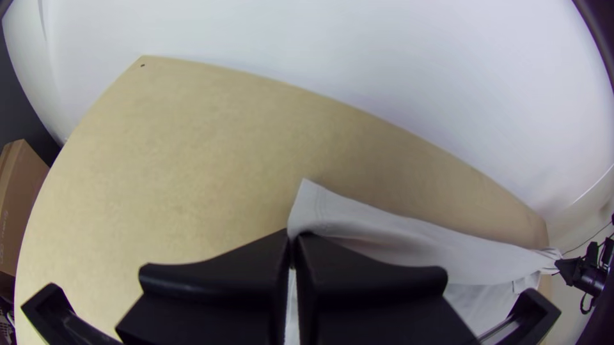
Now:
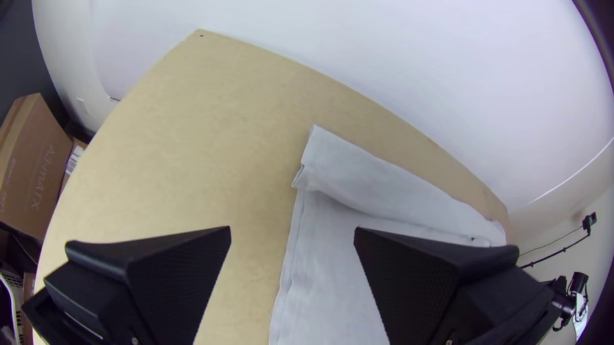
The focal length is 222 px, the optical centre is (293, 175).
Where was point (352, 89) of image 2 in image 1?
[367, 110]
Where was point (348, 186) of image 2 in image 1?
hidden
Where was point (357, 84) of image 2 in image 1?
[373, 102]
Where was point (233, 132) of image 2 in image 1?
[160, 238]
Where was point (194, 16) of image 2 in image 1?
[132, 40]
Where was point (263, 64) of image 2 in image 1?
[220, 93]
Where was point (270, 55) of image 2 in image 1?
[234, 77]
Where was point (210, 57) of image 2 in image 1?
[143, 98]
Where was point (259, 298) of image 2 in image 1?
out of view
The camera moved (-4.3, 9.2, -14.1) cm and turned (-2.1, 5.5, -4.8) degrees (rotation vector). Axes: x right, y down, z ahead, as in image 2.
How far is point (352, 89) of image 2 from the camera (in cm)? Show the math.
Same point in image 1: (367, 110)
Lens distortion: too large to triangulate
Depth by eye ≈ 44.0 cm
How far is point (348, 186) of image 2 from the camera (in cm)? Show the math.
Same point in image 1: hidden, so can't triangulate
Depth by eye ≈ 30.6 cm
